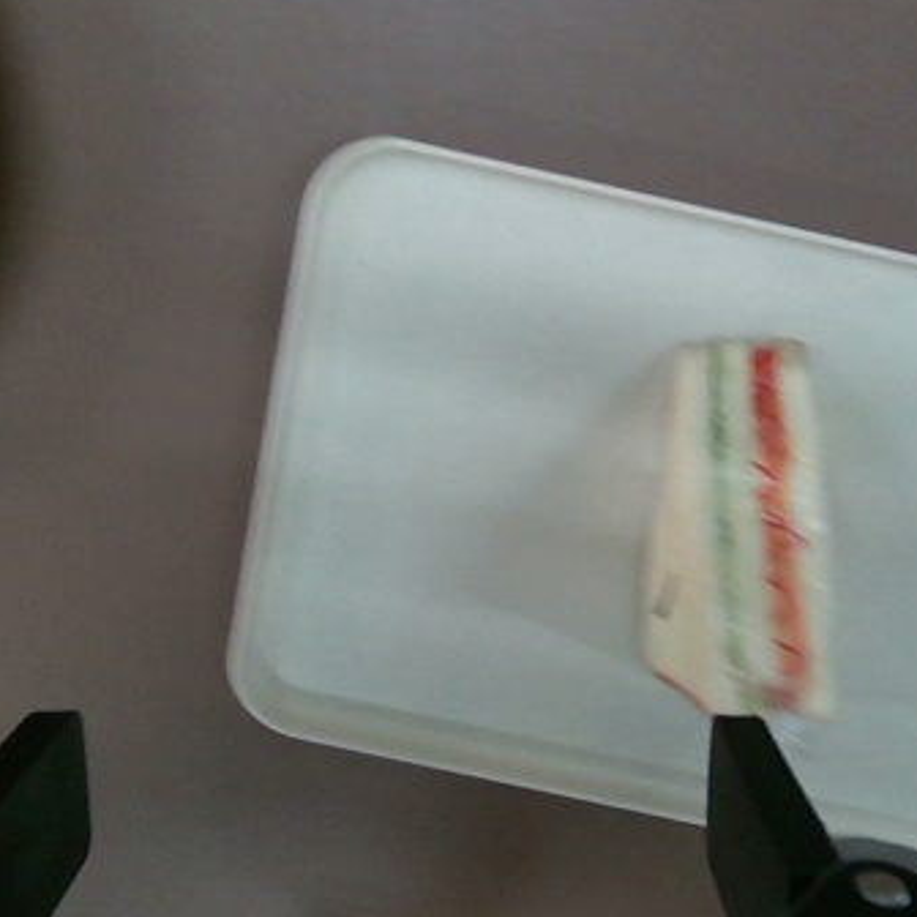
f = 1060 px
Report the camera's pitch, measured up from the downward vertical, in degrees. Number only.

20

